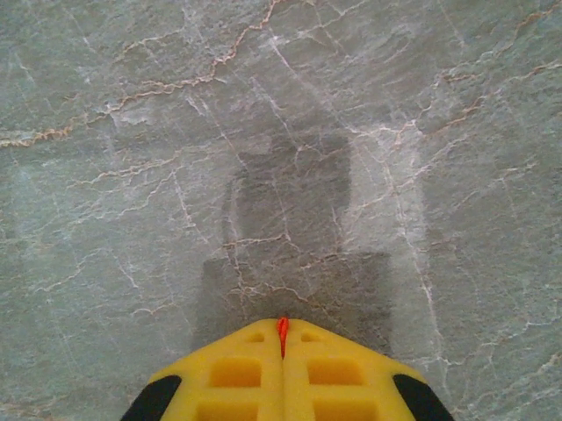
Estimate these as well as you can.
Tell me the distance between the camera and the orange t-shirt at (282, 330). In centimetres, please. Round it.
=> 8 centimetres
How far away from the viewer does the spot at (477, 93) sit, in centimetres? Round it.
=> 9 centimetres
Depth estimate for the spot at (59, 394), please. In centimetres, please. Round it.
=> 10 centimetres
